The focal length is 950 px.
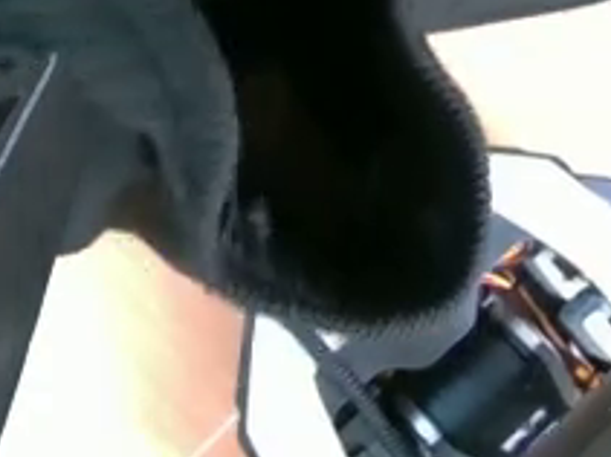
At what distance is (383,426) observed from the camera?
1001 millimetres

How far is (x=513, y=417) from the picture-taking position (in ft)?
3.37

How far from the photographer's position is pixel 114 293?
123.0cm

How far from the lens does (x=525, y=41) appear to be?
124.2 centimetres

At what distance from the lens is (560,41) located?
124.8 centimetres

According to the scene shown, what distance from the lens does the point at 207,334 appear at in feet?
4.06
